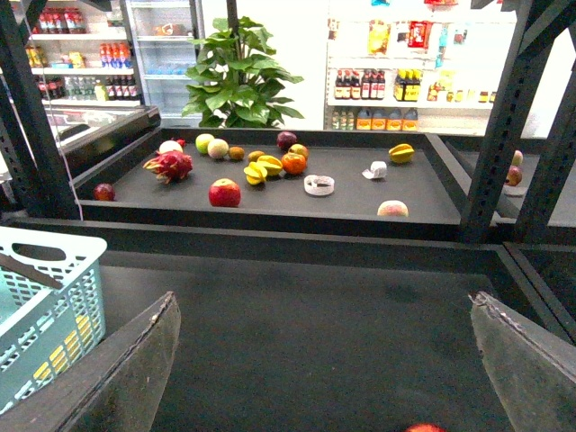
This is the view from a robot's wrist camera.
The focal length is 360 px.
Let me know the depth of the surface at column 336, row 322.
[A] 7 cm
[B] 14 cm
[C] 68 cm
[D] 31 cm
-> C
Tell me the distance from the viewpoint to the surface at column 312, row 173.
[A] 94 cm
[B] 132 cm
-> B
What's the camera depth reading for the surface at column 29, row 80?
[A] 41 cm
[B] 148 cm
[C] 283 cm
[D] 78 cm
-> D
In the actual world, the surface at column 283, row 144 is how far from the surface at column 336, row 322?
[A] 100 cm
[B] 71 cm
[C] 51 cm
-> A
Estimate how far the surface at column 312, row 173 lies from the surface at column 544, row 266 in the physical scene.
[A] 269 cm
[B] 144 cm
[C] 77 cm
[D] 503 cm
-> C
